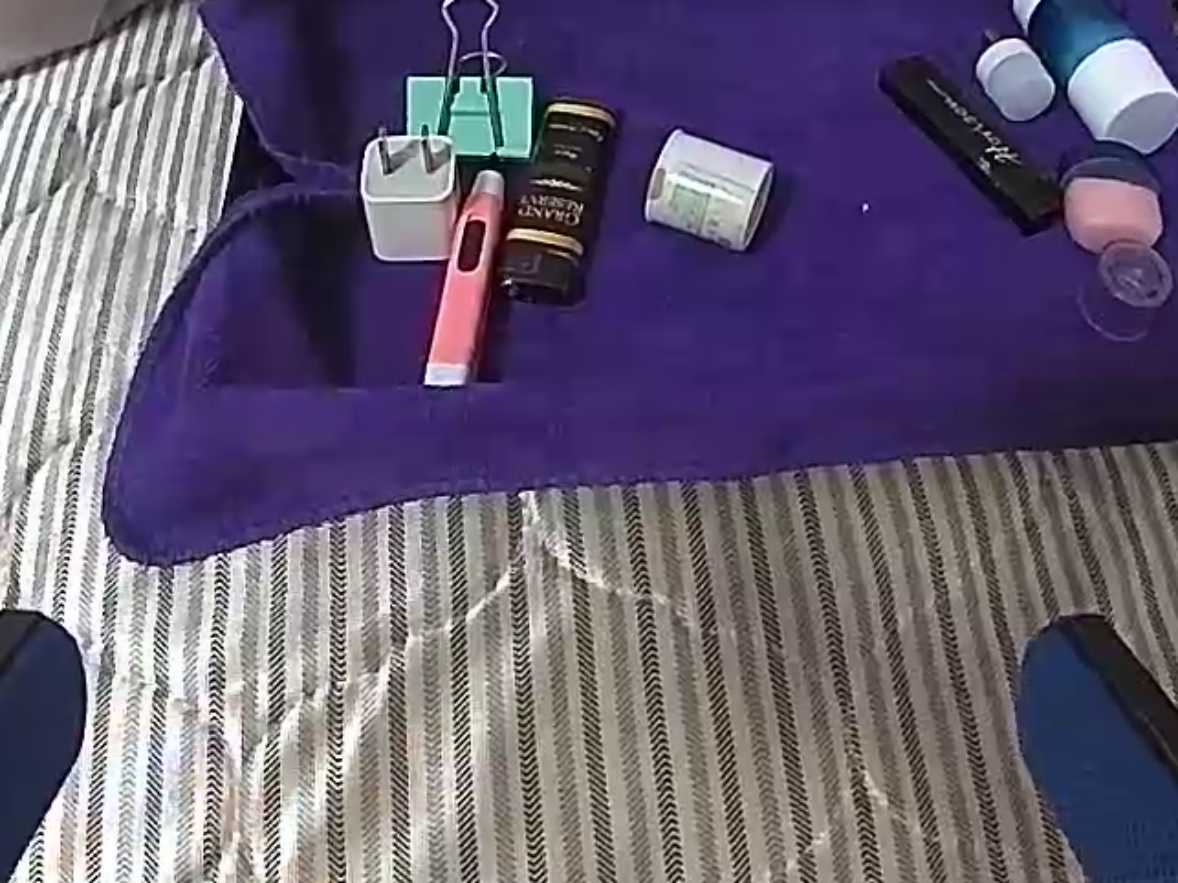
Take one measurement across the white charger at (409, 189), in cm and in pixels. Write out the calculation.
True size: about 3.8 cm
Edges: (409, 134), (409, 262)
Size in pixels = 262 - 134 = 128 px
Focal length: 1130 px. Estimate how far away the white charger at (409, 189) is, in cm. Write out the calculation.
Distance = focal length * true size / size in pixels = 1130 * 3.8 / 128 = 33.5 cm
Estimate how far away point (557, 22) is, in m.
0.402
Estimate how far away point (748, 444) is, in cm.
28.7
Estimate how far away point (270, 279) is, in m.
0.303
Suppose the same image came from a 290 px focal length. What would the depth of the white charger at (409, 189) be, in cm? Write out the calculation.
Distance = focal length * true size / size in pixels = 290 * 3.8 / 128 = 8.6 cm
